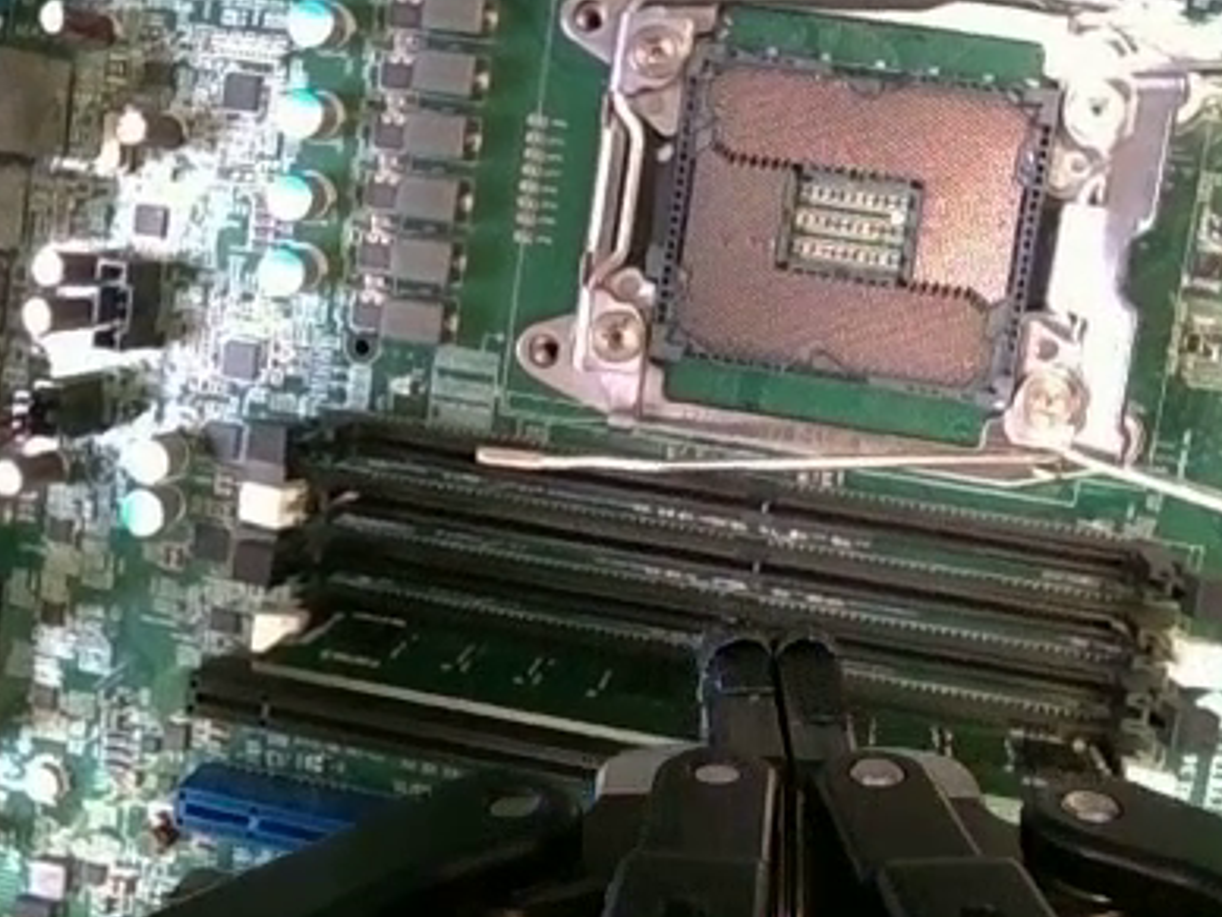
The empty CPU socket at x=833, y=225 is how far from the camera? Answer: 7.9 in
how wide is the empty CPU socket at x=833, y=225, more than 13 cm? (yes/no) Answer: no
